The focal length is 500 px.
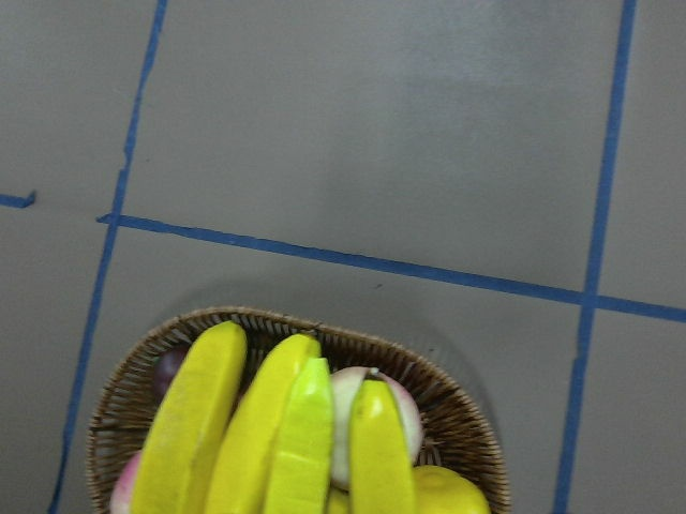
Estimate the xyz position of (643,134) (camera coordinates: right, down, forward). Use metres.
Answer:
(0.231, -0.094, 0.382)

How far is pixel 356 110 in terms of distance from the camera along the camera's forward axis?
0.419m

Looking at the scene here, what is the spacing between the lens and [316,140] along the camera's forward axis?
42.1 centimetres

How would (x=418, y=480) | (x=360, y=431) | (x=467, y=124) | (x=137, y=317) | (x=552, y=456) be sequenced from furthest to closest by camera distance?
(x=137, y=317) > (x=467, y=124) > (x=552, y=456) > (x=418, y=480) > (x=360, y=431)

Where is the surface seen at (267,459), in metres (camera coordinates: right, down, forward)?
(-0.047, 0.125, 0.303)

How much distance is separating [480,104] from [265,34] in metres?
0.198

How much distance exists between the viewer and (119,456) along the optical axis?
38.9cm

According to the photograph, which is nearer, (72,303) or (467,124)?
(467,124)

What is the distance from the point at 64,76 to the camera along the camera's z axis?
46.5cm

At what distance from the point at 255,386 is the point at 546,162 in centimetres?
27.8

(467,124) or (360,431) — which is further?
(467,124)

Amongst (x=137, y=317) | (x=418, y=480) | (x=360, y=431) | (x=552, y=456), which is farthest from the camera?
(x=137, y=317)

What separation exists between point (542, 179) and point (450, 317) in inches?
5.15

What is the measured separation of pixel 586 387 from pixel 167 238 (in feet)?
1.180

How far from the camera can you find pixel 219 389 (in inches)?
12.55

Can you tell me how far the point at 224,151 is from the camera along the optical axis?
433 mm

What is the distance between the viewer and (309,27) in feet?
1.421

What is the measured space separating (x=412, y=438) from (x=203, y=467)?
0.131 m

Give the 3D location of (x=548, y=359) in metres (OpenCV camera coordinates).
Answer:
(0.155, 0.079, 0.376)

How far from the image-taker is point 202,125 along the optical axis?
1.439ft

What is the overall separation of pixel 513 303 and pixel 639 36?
23.4 cm

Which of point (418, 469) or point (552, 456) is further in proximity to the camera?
point (552, 456)

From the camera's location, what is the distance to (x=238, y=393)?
0.350 m
